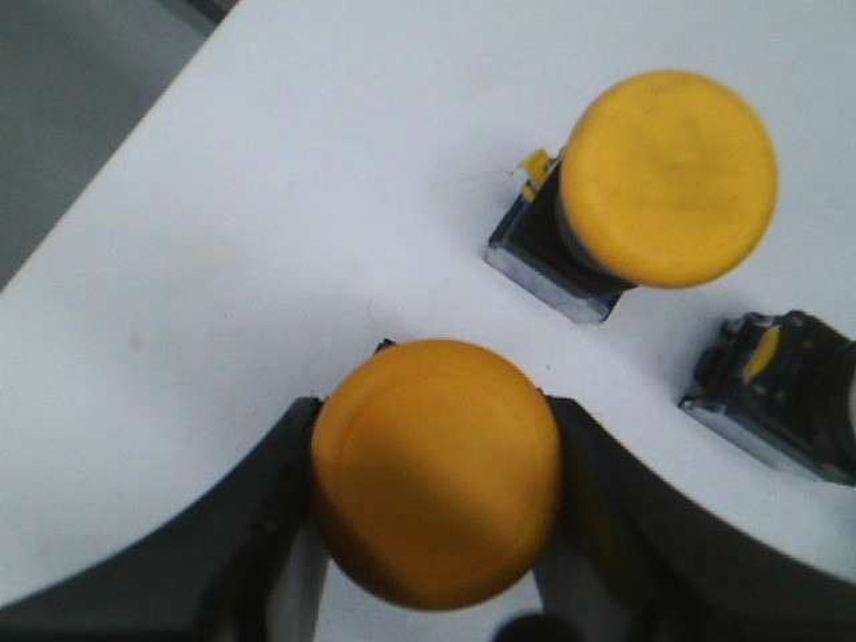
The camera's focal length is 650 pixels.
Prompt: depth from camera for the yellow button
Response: 3.9 in

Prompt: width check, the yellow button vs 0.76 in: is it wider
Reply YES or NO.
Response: YES

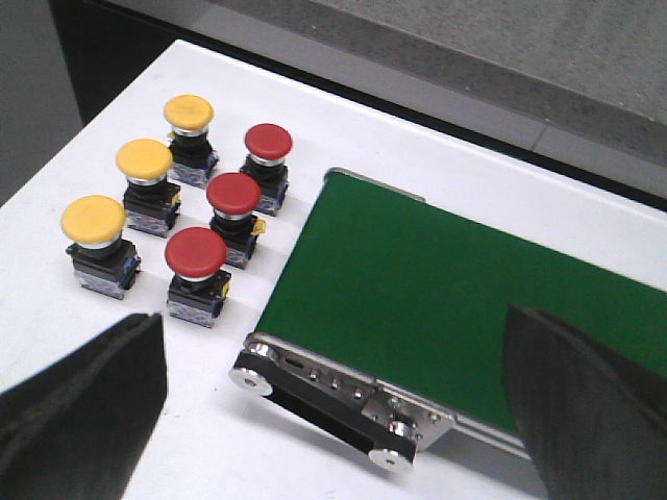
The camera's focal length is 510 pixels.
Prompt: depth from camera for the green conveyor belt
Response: 13.4 in

